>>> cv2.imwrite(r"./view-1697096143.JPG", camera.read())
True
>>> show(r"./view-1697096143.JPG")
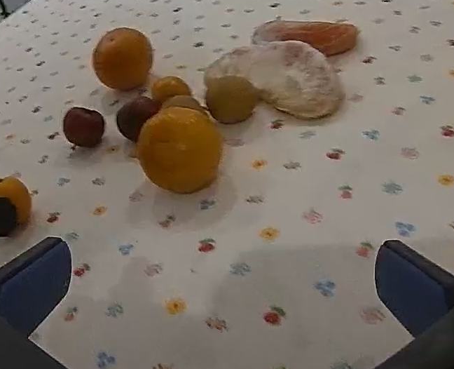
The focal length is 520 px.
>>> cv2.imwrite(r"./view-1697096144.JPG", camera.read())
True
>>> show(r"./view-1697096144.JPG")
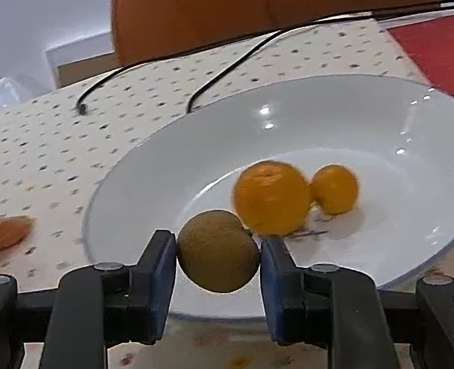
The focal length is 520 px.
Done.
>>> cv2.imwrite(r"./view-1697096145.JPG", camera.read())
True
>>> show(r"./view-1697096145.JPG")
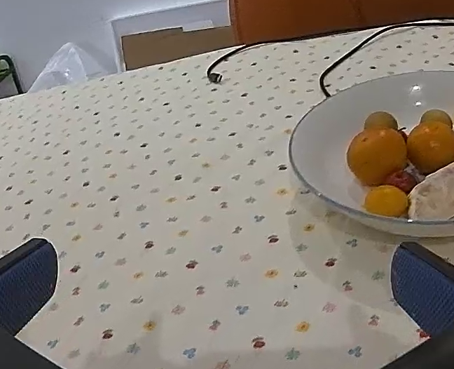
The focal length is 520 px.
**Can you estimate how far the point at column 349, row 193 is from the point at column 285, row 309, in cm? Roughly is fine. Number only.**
11

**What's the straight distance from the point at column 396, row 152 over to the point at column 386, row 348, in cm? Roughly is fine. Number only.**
14

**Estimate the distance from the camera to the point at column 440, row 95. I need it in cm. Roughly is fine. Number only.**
42

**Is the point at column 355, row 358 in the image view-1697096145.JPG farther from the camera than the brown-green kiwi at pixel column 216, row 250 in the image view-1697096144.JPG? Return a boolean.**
true

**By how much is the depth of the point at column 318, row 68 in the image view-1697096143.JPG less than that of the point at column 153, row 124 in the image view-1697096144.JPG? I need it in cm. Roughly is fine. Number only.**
17

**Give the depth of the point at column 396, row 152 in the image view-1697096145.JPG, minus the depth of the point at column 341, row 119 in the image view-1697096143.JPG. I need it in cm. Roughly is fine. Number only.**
8

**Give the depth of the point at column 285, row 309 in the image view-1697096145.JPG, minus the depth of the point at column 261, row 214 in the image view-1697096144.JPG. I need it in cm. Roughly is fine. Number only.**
4

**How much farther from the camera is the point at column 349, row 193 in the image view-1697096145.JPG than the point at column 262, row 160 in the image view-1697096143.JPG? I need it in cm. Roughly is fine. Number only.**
11

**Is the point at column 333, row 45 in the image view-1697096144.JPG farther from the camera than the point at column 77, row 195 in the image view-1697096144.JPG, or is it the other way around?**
point at column 333, row 45 in the image view-1697096144.JPG

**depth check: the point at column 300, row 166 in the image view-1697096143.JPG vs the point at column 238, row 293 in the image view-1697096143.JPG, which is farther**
point at column 300, row 166 in the image view-1697096143.JPG

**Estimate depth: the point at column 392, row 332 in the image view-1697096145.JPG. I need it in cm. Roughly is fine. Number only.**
26

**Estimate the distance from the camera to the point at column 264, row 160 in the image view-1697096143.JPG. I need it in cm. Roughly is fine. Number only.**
25

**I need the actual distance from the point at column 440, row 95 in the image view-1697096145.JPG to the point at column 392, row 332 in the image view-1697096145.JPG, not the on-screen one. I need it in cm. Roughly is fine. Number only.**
24

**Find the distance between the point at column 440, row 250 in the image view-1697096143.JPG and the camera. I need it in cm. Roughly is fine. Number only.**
19

